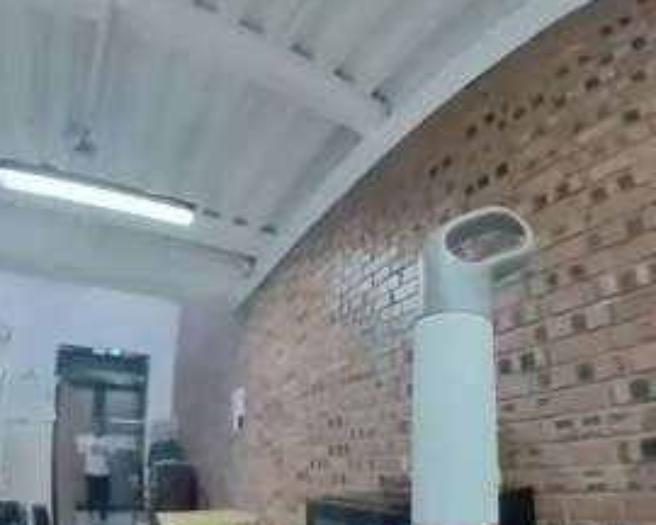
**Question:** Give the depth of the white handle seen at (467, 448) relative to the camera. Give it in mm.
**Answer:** 72 millimeters

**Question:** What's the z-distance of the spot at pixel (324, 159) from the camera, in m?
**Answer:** 2.505 meters

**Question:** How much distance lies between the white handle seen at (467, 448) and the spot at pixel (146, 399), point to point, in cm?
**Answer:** 678.5 centimeters

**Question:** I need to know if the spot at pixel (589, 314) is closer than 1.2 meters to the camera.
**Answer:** Yes

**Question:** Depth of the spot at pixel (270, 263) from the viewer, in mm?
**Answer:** 2921 millimeters

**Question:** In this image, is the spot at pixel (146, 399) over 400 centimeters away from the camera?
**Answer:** Yes

